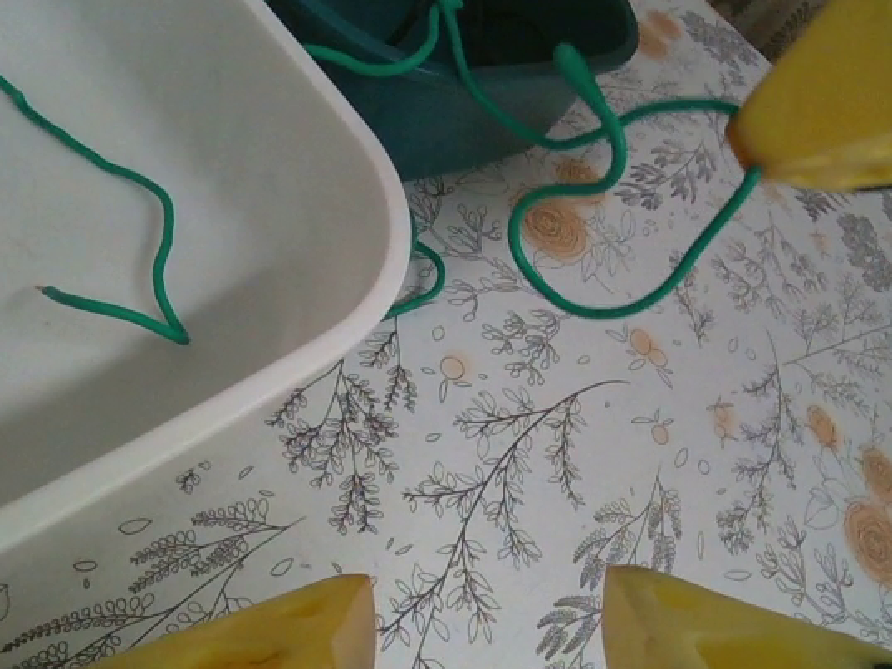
TCP delta to the white tray at 166,67: 0.095 meters to the left, 0.069 meters up, 0.141 meters forward
end effector lateral offset to the teal bin at 366,12: 0.053 meters to the left
the teal bin at 366,12 depth along approach from the jaw tips: 0.263 meters
